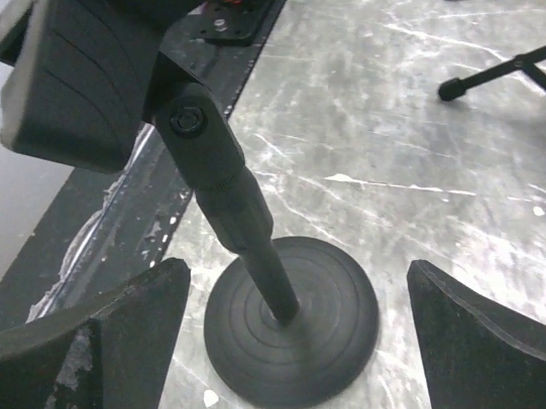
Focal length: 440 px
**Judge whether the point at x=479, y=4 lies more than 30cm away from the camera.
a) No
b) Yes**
b

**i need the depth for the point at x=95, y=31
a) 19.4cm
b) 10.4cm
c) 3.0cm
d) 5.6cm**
b

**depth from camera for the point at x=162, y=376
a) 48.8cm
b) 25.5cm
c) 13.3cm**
c

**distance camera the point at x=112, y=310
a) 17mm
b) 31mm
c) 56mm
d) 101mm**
d

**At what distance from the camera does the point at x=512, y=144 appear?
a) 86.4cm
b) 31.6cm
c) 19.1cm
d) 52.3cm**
b

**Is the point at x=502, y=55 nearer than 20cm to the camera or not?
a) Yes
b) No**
b

